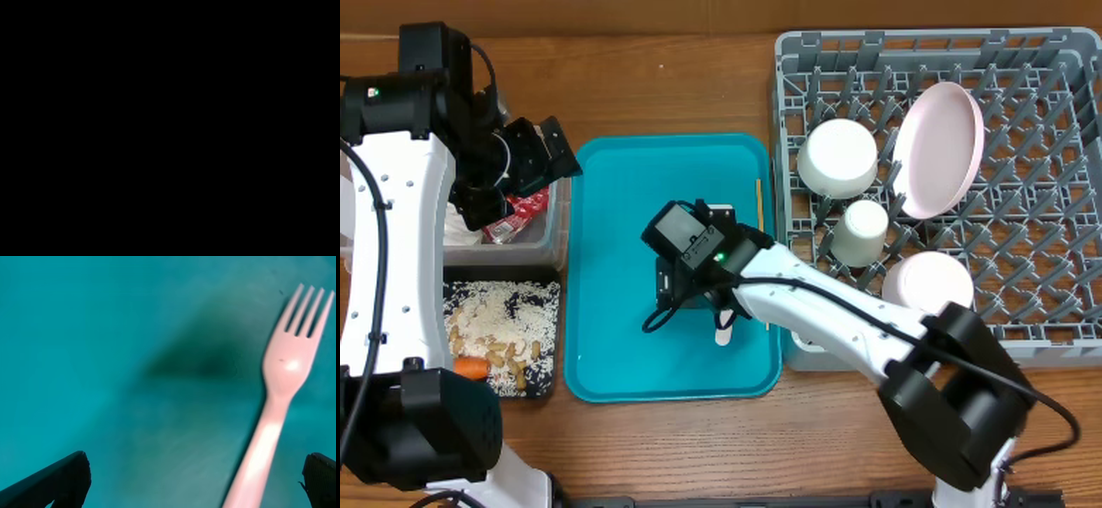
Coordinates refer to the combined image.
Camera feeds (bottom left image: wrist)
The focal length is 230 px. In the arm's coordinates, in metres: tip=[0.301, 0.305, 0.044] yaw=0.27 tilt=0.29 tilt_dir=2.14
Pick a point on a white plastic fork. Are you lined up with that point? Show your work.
White plastic fork: at (283, 404)
Spot straight below the gripper: (204, 424)
Error right in the picture ≈ 0.047 m
Error up in the picture ≈ 0.016 m
Picture right, in the arm's axes = (cos(yaw), sin(yaw)) = (cos(0.27), sin(0.27)) = (0.964, 0.267)
Picture up, in the arm's axes = (-sin(yaw), cos(yaw)) = (-0.267, 0.964)
Move = error right * picture right + error up * picture up = 0.047 * (0.964, 0.267) + 0.016 * (-0.267, 0.964) = (0.041, 0.028) m
Goal = tip + move = (0.301, 0.305) + (0.041, 0.028) = (0.342, 0.333) m
Distance to move = sqrt(0.041^2 + 0.028^2) = 0.050 m
Lined up (within 0.02 m)? 0.050 >= 0.02, so no
